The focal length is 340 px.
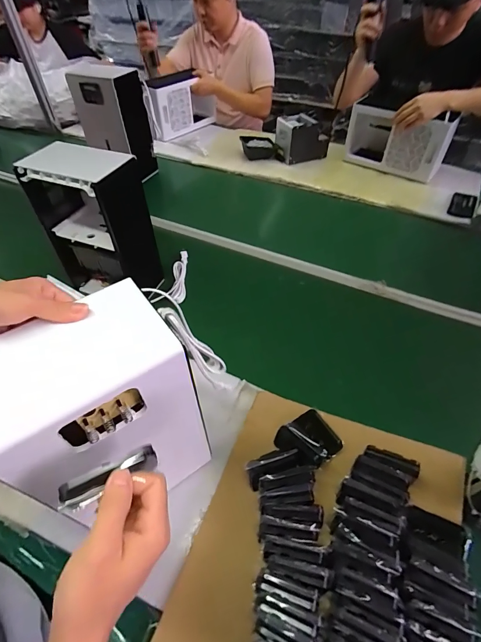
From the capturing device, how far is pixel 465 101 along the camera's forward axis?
1.093m

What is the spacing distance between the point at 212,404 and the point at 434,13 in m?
1.397

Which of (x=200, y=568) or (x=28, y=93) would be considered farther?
(x=28, y=93)

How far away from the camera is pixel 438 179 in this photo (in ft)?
4.466

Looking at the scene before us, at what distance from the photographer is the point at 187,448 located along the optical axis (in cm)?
61.1

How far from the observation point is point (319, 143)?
4.607 ft

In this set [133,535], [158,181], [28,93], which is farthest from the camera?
[28,93]

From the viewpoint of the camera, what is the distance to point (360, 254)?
1331 mm

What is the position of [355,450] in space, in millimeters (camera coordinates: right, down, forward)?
(207, 232, 604)

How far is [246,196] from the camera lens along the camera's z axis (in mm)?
1405

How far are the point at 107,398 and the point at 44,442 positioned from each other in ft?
0.221

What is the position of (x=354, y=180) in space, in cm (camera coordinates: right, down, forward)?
(43.3, -53.3, 127.7)

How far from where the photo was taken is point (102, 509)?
0.867ft

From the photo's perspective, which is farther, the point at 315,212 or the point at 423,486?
the point at 315,212

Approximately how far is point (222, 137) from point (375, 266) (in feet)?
3.013

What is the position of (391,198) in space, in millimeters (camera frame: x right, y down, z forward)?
(539, -437, 1201)

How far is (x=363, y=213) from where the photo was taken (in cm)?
125.1

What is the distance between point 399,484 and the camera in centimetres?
51.8

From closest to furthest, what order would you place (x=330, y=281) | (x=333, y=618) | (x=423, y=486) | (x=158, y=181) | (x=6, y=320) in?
(x=6, y=320) < (x=333, y=618) < (x=423, y=486) < (x=330, y=281) < (x=158, y=181)

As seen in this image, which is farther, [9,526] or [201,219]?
[201,219]

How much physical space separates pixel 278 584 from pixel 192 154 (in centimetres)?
149.5

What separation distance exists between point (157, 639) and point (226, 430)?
314mm

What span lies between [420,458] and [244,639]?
0.384 metres
